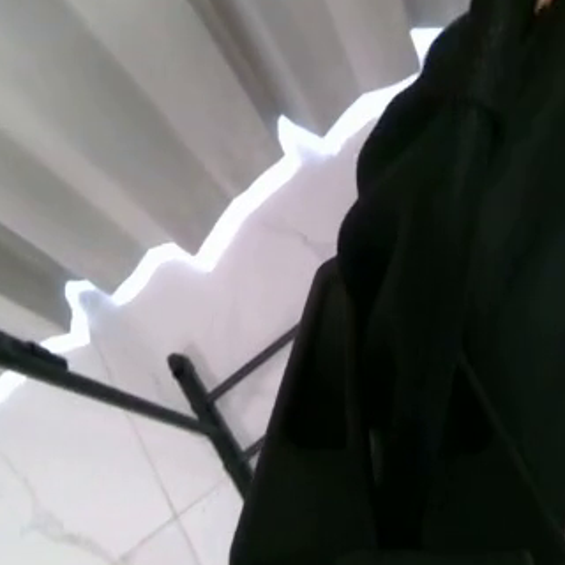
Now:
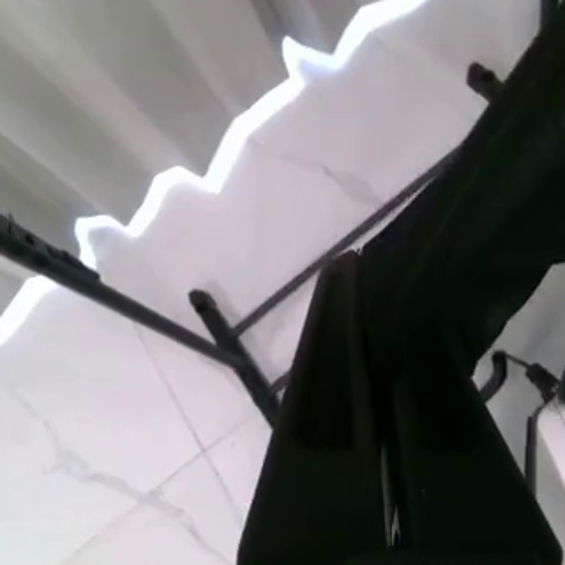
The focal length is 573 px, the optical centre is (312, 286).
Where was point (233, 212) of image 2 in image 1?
[215, 280]
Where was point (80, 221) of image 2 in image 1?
[70, 285]
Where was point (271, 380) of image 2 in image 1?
[243, 447]
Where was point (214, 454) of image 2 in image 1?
[186, 519]
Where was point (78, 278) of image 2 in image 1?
[44, 368]
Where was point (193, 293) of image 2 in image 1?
[172, 357]
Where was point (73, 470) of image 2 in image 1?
[50, 533]
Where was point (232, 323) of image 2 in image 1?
[208, 388]
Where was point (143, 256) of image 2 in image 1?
[129, 321]
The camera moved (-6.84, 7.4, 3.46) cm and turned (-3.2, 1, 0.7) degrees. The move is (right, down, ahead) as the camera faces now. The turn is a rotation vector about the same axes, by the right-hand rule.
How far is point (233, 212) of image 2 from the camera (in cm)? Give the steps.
Match in image 1: (215, 280)
Lens distortion: small
Without the rotation = (215, 280) rotated by (3.2, -1, -0.7) degrees = (204, 249)
Parallax in y = 249 − 212 = 37 px
Pixels from centre = 249 − 286 = -37 px
Depth = (focal length × move down − pixels from centre × move ahead) / parallax = (573 × 7.4 − (-37) × 3.46) / 37 = (4240.2 − (-128.02)) / 37 = 4368.22 / 37 = 118.1 cm
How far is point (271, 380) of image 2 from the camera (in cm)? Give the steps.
Match in image 1: (243, 447)
Lens distortion: small
Without the rotation = (243, 447) rotated by (3.2, -1, -0.7) degrees = (236, 414)
Parallax in x = 236 − 271 = -35 px
Pixels from centre = 236 − 312 = -76 px
Depth = (focal length × move right − pixels from centre × move ahead) / parallax = (573 × (-6.84) − (-76) × 3.46) / (-35) = (-3919.32 − (-262.96)) / (-35) = -3656.36 / (-35) = 104.5 cm
